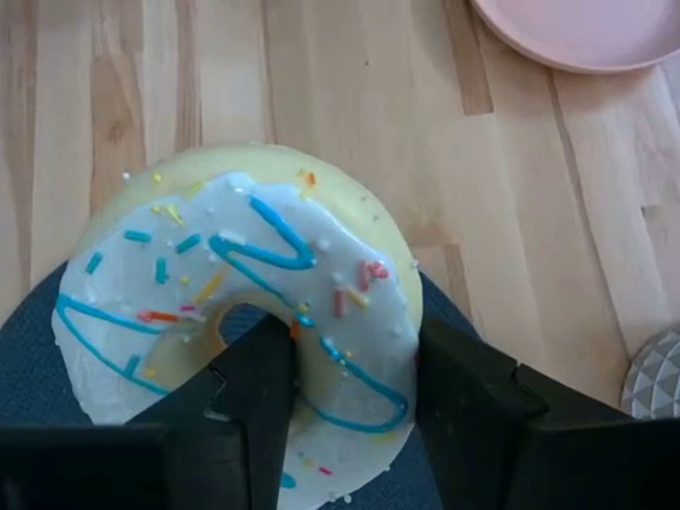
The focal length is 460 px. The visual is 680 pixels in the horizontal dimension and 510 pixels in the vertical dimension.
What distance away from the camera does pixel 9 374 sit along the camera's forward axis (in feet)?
0.968

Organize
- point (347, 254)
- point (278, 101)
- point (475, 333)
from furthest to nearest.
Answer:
point (278, 101)
point (475, 333)
point (347, 254)

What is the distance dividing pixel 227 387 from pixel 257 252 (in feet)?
0.084

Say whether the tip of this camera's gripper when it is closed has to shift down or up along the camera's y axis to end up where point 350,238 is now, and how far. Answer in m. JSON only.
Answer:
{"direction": "up", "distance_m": 0.021}

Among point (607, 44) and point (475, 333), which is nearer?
point (475, 333)

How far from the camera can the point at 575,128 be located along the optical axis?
0.347 meters

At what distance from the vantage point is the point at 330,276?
8.3cm

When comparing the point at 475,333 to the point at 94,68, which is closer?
the point at 475,333

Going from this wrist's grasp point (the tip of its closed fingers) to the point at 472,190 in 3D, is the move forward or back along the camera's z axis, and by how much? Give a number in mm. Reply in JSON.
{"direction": "forward", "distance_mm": 226}

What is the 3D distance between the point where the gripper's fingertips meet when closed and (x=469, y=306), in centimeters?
22.4

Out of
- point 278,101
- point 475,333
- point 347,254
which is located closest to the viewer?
point 347,254

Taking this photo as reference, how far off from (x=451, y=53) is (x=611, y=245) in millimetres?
184

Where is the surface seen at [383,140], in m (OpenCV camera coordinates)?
(0.031, -0.084, 0.342)

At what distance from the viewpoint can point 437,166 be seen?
0.339 meters

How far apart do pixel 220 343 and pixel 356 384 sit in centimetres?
3.4

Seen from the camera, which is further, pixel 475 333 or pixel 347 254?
pixel 475 333

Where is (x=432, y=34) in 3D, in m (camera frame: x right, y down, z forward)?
(0.072, -0.172, 0.363)

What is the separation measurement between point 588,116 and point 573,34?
67 mm

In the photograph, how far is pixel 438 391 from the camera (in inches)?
3.34

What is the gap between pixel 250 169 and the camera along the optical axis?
8.2cm

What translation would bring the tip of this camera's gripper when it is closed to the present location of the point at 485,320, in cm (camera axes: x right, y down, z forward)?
(9.3, 2.6, 20.6)

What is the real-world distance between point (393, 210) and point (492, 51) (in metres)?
0.151

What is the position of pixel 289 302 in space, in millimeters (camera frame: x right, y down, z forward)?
(-9, 9, 86)

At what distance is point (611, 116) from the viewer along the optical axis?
1.148ft

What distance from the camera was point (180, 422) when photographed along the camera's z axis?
56 mm

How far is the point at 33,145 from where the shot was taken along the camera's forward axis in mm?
336

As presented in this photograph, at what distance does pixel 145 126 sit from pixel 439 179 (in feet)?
0.735
